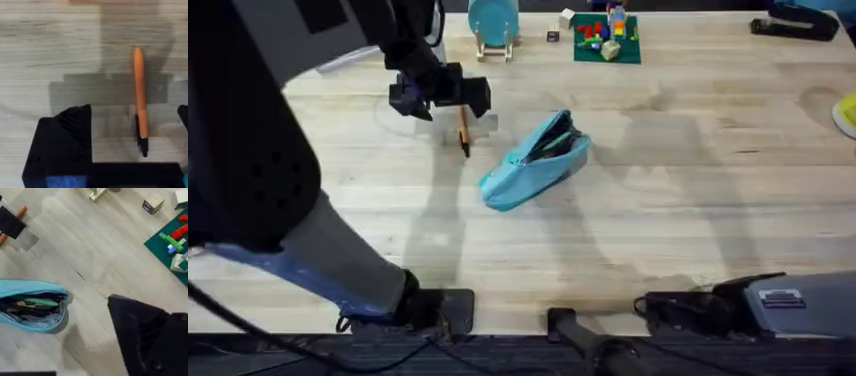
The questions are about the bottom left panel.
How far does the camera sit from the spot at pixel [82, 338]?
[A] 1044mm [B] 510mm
B

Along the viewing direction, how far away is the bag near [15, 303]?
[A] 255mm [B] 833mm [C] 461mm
C

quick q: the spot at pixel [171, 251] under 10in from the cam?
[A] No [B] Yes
A

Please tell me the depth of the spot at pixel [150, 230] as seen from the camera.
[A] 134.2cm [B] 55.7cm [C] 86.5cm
B

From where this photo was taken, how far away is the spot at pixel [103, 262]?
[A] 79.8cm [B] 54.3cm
B

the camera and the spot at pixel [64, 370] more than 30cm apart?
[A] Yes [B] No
A

